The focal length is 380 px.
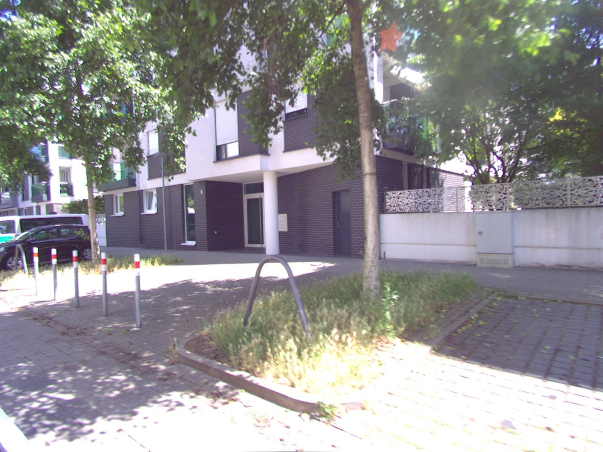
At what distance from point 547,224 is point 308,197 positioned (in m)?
7.47

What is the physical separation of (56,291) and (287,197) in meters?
8.85

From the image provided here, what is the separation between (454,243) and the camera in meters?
9.79

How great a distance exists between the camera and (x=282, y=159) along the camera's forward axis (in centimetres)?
1317

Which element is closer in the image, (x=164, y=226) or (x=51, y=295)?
(x=51, y=295)

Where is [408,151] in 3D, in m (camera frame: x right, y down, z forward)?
(3.46, -2.35, 12.29)

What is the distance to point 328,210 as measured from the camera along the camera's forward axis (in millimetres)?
12768

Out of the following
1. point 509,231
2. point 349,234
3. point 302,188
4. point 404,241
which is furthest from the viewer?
point 302,188

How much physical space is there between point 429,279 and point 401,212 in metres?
4.61

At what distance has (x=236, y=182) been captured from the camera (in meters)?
17.6

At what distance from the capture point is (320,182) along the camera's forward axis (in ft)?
43.4

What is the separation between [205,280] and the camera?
343 inches

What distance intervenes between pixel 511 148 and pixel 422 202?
372cm

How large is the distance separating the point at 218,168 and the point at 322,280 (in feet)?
27.5

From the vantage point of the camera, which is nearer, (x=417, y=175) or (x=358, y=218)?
(x=358, y=218)

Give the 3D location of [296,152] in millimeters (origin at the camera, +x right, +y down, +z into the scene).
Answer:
(-175, -2406, 12714)

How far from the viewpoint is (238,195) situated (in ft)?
57.9

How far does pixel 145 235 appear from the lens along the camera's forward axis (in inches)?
768

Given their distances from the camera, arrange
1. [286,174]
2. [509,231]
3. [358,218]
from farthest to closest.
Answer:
[286,174], [358,218], [509,231]

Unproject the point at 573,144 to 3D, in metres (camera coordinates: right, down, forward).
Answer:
(7.36, -2.16, 10.42)

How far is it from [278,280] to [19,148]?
8.57 meters

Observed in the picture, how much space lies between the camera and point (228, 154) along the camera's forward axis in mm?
14694
